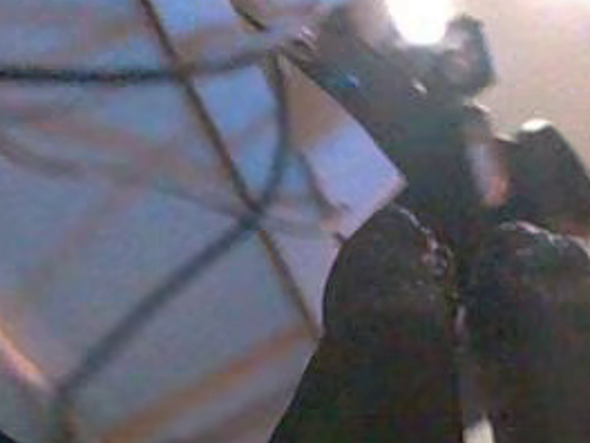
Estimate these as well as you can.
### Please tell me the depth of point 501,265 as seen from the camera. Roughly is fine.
around 3 inches

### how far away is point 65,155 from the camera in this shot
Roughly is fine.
around 19 inches

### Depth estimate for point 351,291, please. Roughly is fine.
around 3 inches

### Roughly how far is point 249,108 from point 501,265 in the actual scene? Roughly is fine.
around 17 inches

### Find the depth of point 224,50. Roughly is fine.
around 19 inches

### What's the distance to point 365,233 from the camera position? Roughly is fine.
around 4 inches

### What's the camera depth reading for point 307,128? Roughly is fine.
around 20 inches

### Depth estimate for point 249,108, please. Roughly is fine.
around 20 inches

